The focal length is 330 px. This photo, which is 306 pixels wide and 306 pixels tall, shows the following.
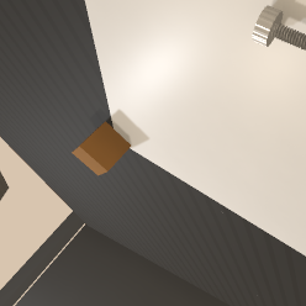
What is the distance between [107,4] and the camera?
0.24 m

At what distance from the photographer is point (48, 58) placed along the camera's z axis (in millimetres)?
376

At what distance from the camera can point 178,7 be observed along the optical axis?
20.0cm

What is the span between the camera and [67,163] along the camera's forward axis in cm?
67.6

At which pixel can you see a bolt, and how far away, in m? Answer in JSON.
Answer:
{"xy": [273, 28], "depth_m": 0.151}

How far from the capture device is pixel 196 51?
0.22 metres

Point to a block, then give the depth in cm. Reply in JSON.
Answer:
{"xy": [101, 150], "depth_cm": 40.0}

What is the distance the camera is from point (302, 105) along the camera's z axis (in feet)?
0.63
